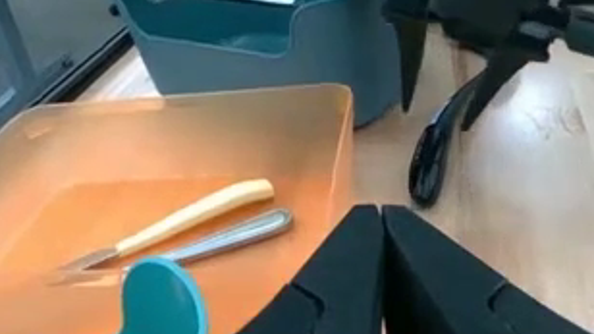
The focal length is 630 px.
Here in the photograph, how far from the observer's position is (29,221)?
0.468 m

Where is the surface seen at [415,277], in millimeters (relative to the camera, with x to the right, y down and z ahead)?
(15, 14, 78)

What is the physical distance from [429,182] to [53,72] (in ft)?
10.792

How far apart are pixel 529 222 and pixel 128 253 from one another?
10.20 inches

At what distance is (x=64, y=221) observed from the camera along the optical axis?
0.471 m

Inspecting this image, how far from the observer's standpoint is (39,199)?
18.96 inches

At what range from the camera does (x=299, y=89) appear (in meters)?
0.436

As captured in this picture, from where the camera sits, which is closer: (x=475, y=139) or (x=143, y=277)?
(x=143, y=277)

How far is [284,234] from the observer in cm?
41.5

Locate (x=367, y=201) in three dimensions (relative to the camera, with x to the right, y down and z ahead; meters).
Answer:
(0.050, 0.024, 0.438)

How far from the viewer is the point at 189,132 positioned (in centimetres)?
47.0

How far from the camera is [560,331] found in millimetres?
63

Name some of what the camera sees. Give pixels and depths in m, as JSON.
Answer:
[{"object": "pale yellow knife", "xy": [174, 221], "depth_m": 0.427}]

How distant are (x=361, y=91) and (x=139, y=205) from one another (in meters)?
0.188

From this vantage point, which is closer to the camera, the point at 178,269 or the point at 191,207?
the point at 178,269

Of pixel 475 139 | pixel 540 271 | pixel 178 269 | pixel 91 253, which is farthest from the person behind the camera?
pixel 475 139

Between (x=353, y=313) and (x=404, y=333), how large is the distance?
2.0cm

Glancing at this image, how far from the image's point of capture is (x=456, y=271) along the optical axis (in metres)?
0.078
